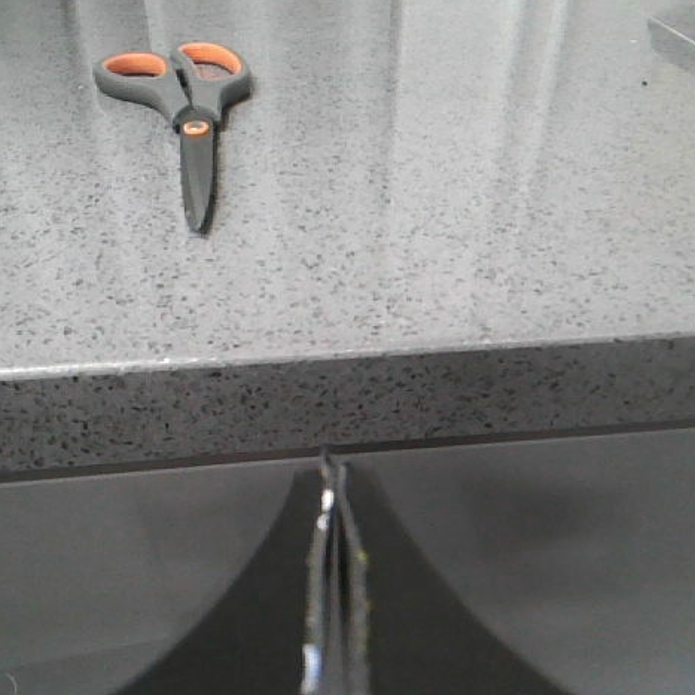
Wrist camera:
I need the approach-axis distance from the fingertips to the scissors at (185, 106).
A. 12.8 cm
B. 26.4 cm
B.
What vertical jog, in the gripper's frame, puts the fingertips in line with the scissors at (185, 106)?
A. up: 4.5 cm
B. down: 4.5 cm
A.
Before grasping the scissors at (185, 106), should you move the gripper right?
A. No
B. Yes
A.
